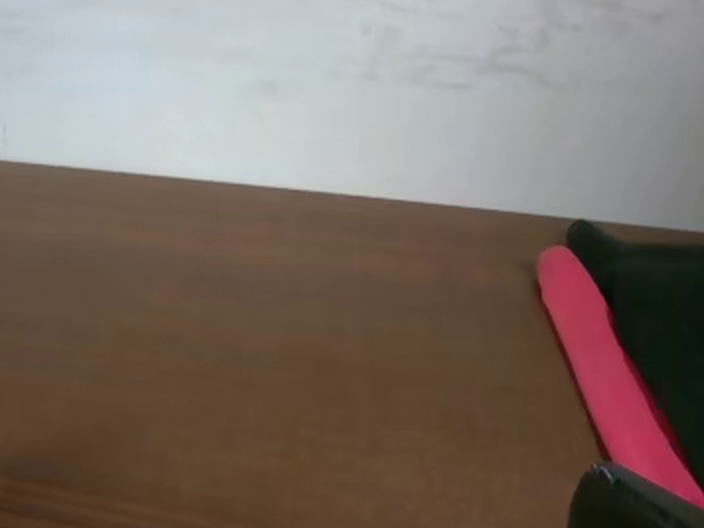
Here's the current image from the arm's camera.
**Question:** depth from camera for the red garment at 616,378
No need to be exact.
**Answer:** Somewhere near 42 cm.

**Question:** How far off is the white wall at 236,22 from whoever took this picture? No need to be exact.
**Answer:** Approximately 56 cm.

**Question:** Is it the case that pixel 343,198 is closer to the camera than pixel 226,491? Reply YES or NO.
**Answer:** NO

**Question:** how far away is pixel 173,238 from the camera in this shot
No need to be exact.
**Answer:** About 52 cm.

**Question:** What's the 3D distance pixel 677,521 to the red garment at 616,378? No need to be exact.
**Answer:** Roughly 37 cm.

**Question:** Is the camera closer to pixel 616,283 than to pixel 677,521? Reply YES or NO.
**Answer:** NO

